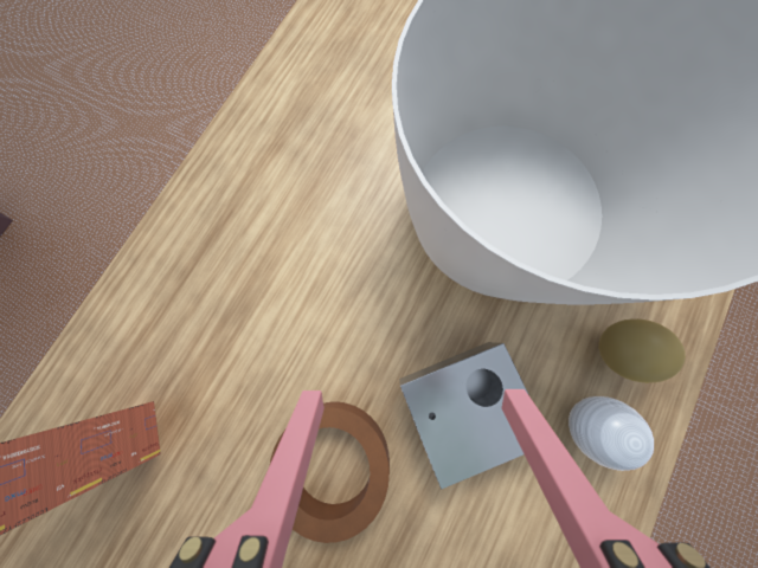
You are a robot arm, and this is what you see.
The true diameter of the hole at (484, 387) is 1.2 in.
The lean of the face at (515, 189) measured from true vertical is 90 degrees.
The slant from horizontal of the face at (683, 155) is 82 degrees.
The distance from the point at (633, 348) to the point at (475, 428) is 5.9 in.
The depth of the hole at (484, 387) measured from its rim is 1.2 in.
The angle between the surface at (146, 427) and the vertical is 0 degrees.
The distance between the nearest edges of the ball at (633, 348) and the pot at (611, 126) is 1.7 in.
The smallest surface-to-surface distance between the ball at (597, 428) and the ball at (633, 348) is 0.9 in.
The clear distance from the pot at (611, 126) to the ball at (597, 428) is 3.6 in.
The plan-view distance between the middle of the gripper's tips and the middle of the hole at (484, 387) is 2.8 in.
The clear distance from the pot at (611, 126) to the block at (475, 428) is 1.5 in.
